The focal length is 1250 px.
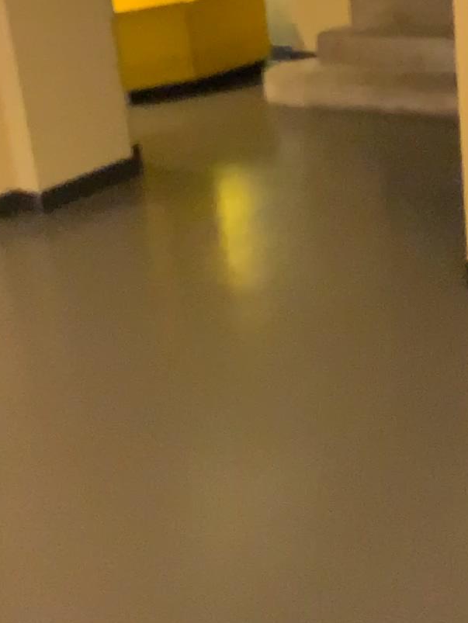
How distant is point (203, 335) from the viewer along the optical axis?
360 cm

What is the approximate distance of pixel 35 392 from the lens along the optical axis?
3359mm

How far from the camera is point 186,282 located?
13.1 feet

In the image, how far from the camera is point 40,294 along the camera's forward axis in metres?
4.03

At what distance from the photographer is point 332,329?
3.53 metres

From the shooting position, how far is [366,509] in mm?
2642

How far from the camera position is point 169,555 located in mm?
2572

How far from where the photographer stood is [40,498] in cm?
285

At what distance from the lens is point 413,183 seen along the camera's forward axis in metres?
4.71
